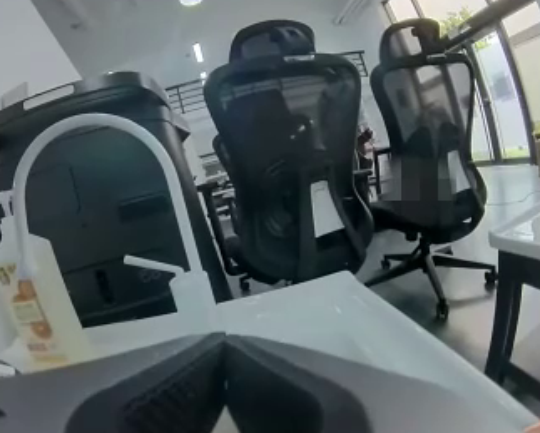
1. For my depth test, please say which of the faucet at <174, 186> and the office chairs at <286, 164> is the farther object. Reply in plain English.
As for the faucet at <174, 186> and the office chairs at <286, 164>, the farther away is the office chairs.
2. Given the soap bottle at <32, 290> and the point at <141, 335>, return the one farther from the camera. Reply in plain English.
Given the soap bottle at <32, 290> and the point at <141, 335>, the farther one from the lens is the point at <141, 335>.
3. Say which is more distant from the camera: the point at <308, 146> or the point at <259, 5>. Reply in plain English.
Comparing how far the point at <308, 146> and the point at <259, 5> are from the camera, the farther is the point at <259, 5>.
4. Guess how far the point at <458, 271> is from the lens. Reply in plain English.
The distance between the camera and the point at <458, 271> comes out to 1.219 metres.
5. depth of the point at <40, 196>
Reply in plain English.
Looking through the camera, the point at <40, 196> is about 0.442 metres away.
